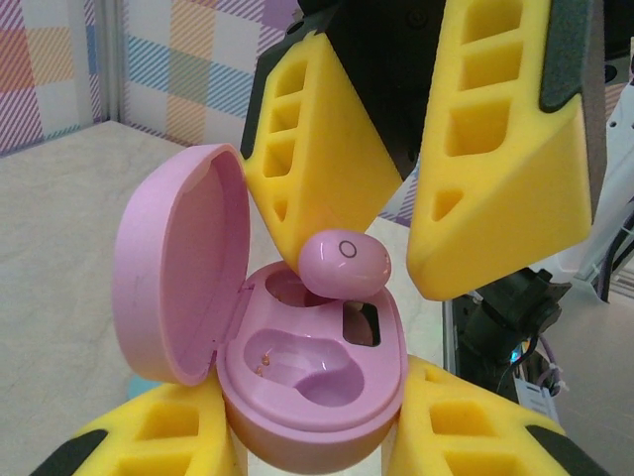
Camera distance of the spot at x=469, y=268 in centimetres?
7cm

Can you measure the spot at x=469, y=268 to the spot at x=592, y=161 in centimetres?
3cm

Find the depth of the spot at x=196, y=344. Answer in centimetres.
8cm

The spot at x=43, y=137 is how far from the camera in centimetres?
69cm

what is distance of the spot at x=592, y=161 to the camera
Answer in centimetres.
7cm

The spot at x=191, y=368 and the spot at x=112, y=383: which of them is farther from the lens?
the spot at x=112, y=383

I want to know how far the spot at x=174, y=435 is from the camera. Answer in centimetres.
7cm

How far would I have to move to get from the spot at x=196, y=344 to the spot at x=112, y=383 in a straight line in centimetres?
34cm

